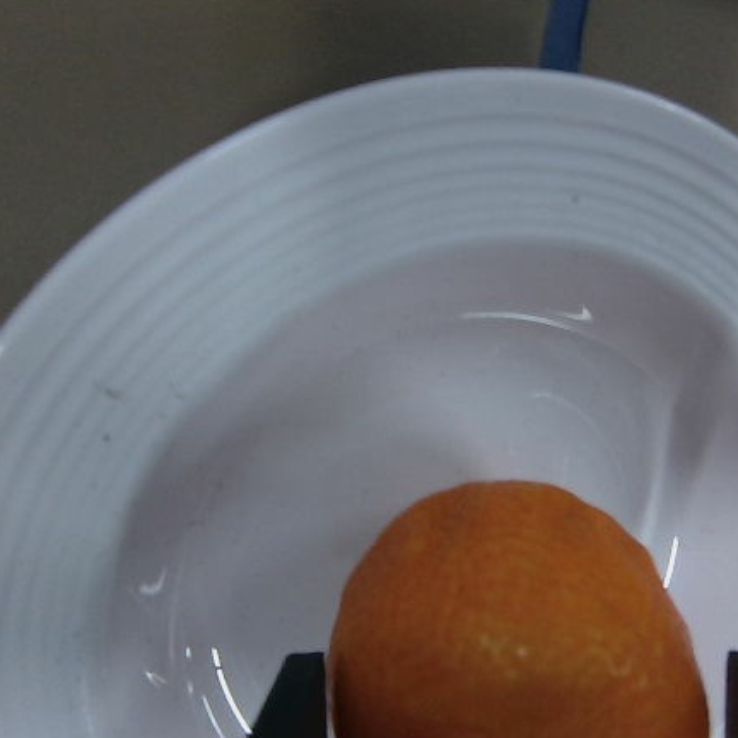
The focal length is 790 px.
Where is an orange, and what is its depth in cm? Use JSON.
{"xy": [513, 670], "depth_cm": 13.1}
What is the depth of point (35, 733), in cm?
14.0
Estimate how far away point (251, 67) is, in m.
0.15
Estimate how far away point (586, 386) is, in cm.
18.6
